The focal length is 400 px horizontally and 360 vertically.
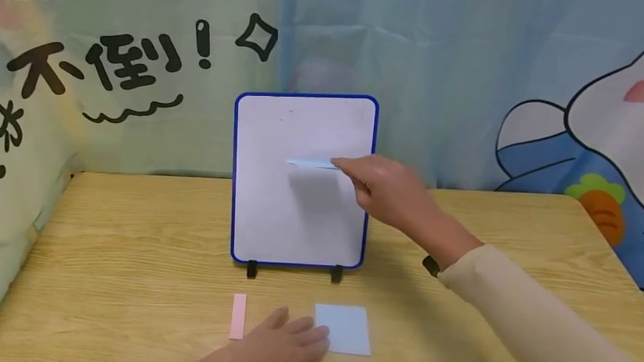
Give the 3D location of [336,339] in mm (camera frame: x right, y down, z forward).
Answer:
(19, 255, 594)

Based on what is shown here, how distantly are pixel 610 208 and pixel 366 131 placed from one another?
0.52 meters

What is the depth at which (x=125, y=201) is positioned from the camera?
2.372ft

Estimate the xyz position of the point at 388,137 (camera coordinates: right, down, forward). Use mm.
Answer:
(115, -86, 740)

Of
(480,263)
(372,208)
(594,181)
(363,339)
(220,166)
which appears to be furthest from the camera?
(594,181)

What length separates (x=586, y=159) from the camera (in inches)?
32.25

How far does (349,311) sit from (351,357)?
73mm

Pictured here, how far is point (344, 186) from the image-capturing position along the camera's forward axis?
0.62 meters

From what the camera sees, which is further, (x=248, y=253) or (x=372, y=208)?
(x=248, y=253)

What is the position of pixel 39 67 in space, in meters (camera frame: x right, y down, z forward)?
(-0.444, -0.199, 0.560)

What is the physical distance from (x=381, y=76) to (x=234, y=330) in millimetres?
478

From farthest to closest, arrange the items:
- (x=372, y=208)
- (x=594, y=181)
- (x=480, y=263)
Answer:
1. (x=594, y=181)
2. (x=372, y=208)
3. (x=480, y=263)

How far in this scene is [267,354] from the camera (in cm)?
47.4

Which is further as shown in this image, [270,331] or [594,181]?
[594,181]

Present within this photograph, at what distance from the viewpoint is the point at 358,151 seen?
2.026 ft

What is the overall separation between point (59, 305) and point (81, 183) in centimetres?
29.0

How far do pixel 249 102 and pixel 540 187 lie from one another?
62.5 cm

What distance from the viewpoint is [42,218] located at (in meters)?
0.65

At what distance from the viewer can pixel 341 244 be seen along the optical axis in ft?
2.08

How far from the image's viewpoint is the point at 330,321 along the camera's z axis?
61.4cm

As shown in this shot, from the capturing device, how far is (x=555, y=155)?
0.81 meters

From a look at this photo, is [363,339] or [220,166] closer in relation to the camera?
[363,339]

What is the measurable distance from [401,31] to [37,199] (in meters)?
0.66
